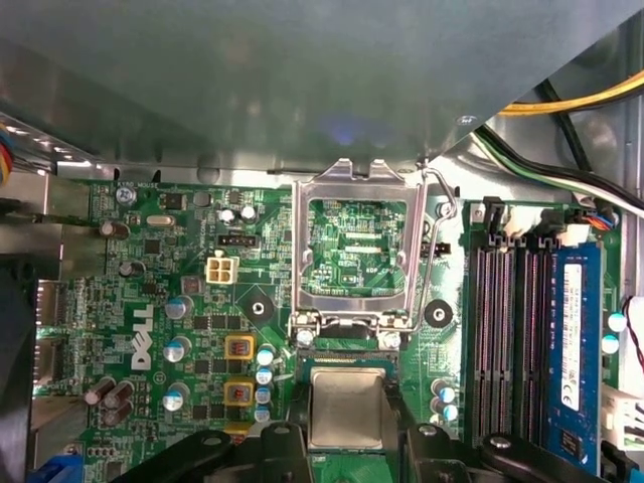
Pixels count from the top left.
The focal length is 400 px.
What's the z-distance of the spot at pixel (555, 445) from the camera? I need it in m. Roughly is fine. About 0.15 meters from the camera.
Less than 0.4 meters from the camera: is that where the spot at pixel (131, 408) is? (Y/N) Y
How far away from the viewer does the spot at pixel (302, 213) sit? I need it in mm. I'd estimate 145 millimeters.
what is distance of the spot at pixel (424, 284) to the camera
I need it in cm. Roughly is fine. It's roughly 16 centimeters from the lens.
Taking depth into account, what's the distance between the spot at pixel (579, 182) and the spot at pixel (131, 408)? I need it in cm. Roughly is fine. Close to 21 centimeters.
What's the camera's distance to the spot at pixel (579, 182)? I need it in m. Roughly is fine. The camera is 0.17 meters from the spot at pixel (579, 182).
